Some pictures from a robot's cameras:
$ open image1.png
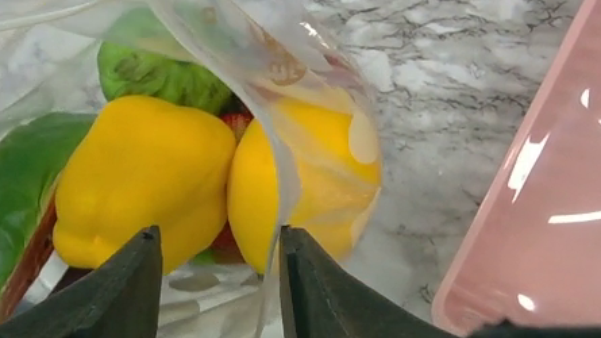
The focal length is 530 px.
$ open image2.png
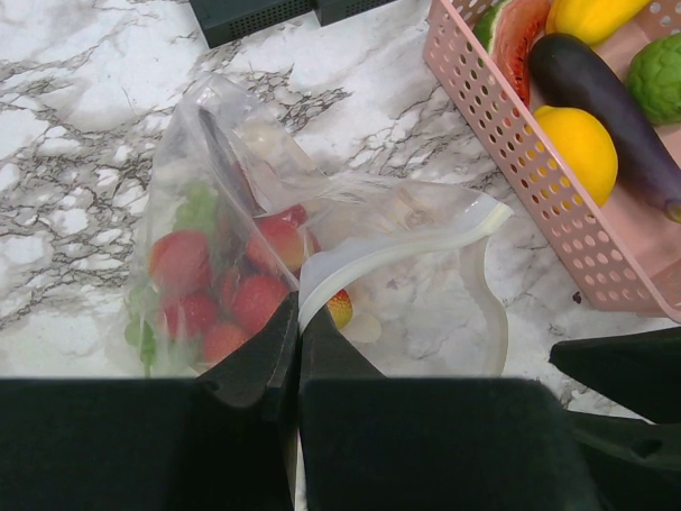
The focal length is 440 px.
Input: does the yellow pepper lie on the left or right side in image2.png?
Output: Right
